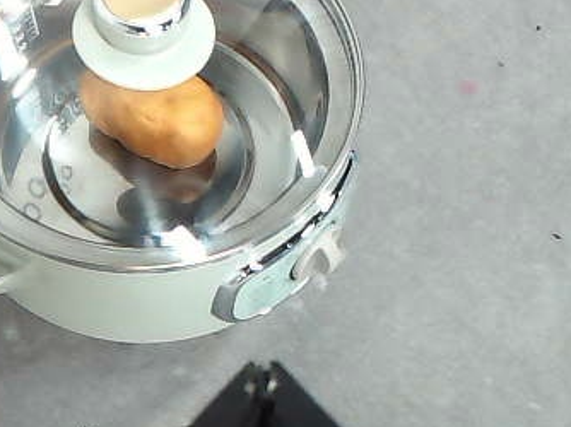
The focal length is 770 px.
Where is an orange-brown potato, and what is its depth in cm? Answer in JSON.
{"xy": [153, 113], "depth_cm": 45.1}
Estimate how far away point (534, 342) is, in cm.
52.0
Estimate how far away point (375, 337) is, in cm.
51.1
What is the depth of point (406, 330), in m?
0.52
